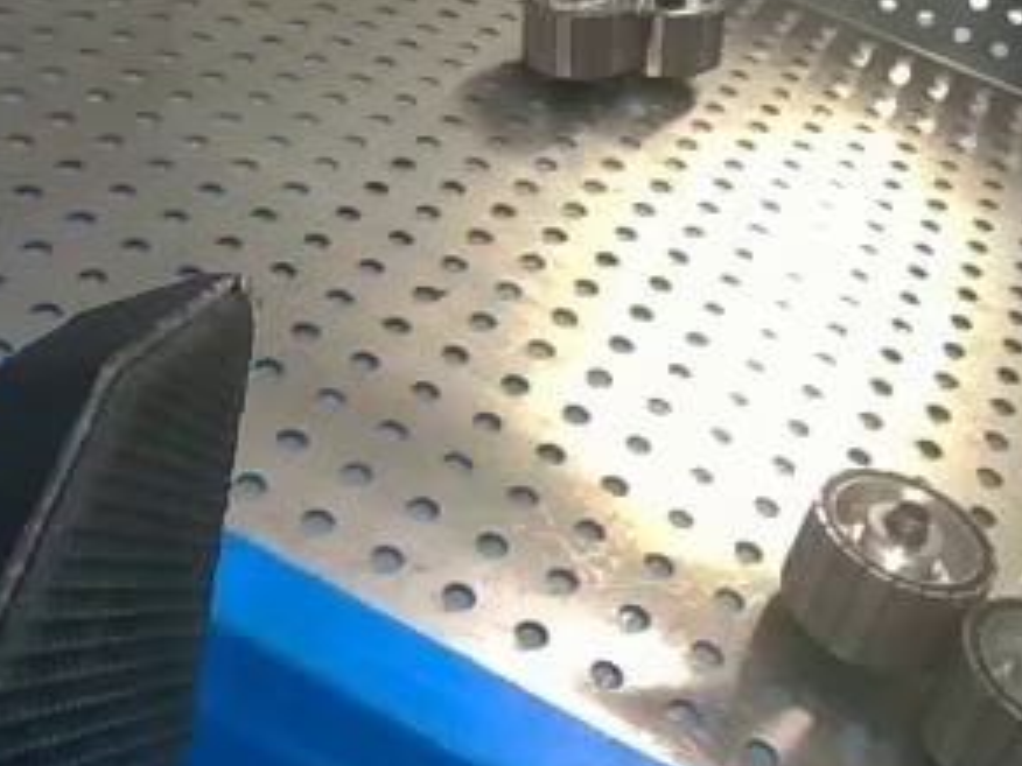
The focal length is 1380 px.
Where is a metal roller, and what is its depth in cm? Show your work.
Position in the image: (890, 557)
Edge pixels: (805, 520), (957, 620)
Span in pixels = sqrt((957 - 805)^2 + (620 - 520)^2) = 182 px
Real span: about 3.1 cm
Distance from the camera = focal length * real span / span in pixels = 1380 * 3.1 / 182 = 23.5 cm
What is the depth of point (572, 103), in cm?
40.7
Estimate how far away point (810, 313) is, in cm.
35.2
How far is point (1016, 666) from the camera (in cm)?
23.9
